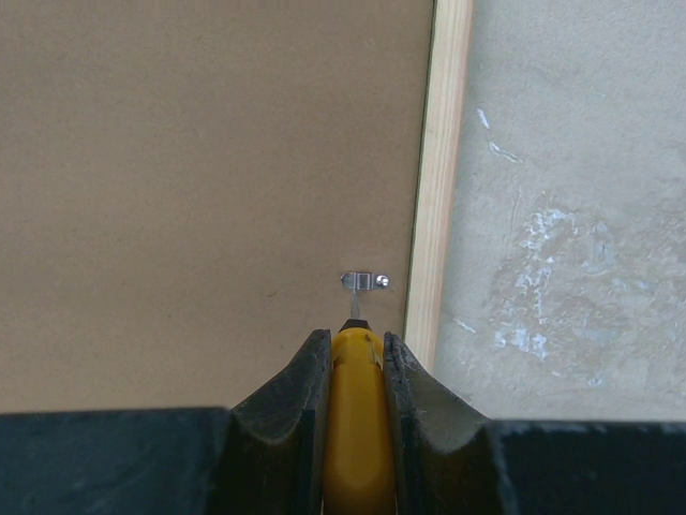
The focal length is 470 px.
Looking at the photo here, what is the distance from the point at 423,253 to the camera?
0.670ft

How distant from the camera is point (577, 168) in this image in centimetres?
21.1

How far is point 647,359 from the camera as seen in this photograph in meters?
0.225

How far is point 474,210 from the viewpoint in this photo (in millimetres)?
217

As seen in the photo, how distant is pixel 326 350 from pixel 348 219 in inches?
3.90

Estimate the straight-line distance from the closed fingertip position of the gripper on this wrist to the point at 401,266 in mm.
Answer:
74

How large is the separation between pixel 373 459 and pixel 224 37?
0.184m

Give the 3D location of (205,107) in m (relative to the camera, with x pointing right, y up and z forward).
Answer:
(-0.060, 0.065, 0.207)

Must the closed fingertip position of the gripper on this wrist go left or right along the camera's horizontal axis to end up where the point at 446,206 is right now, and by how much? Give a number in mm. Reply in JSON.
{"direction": "right", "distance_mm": 39}

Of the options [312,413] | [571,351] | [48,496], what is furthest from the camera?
[571,351]

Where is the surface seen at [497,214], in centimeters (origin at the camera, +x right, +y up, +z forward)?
(7.3, 2.0, 21.7)

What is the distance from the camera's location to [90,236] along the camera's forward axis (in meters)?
0.220

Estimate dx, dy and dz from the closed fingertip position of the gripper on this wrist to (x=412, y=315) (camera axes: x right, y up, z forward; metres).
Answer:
(0.026, 0.002, 0.062)

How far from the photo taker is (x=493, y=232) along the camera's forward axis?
21.9cm

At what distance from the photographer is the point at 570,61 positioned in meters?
0.202

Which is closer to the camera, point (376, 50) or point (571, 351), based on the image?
point (376, 50)

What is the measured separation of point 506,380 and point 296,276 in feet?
0.389

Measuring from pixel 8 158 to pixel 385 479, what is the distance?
0.733 ft

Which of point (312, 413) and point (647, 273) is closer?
point (312, 413)

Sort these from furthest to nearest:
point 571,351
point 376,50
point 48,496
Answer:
1. point 571,351
2. point 376,50
3. point 48,496

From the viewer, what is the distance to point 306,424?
77 mm

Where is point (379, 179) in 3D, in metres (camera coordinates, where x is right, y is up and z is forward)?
(0.017, 0.035, 0.208)

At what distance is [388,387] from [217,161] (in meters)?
0.147

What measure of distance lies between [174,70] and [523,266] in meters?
0.182

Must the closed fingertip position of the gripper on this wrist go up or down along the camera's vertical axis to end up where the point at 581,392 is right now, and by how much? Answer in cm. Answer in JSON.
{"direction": "down", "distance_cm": 4.1}

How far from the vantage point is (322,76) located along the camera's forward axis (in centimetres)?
20.2

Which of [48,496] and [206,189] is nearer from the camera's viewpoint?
[48,496]
